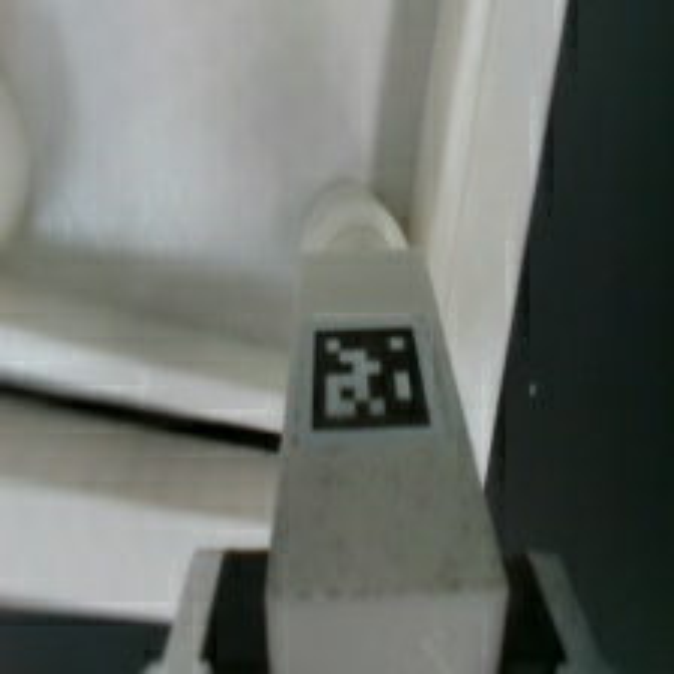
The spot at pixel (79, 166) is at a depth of 5.6 inches.
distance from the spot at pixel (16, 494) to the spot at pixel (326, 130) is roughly 4.2 inches
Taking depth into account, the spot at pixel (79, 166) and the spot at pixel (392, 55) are 3.8 inches apart.
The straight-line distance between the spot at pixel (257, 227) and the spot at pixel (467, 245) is 2.6 inches.
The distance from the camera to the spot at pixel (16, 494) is 5.2 inches.
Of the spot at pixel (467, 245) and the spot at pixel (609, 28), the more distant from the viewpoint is the spot at pixel (609, 28).
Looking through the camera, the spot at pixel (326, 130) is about 5.9 inches away.
